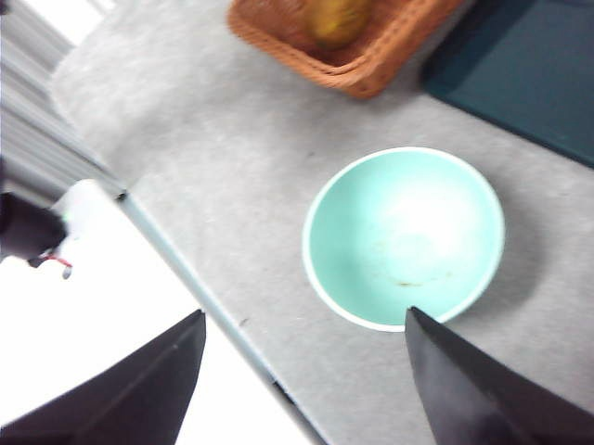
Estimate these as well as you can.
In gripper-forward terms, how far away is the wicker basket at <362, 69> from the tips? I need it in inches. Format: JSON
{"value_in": 8.9}
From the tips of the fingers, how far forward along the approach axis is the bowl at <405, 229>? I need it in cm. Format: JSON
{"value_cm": 18.2}
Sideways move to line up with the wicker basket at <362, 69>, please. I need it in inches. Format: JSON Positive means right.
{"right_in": 1.7}
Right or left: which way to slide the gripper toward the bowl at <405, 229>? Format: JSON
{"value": "right"}
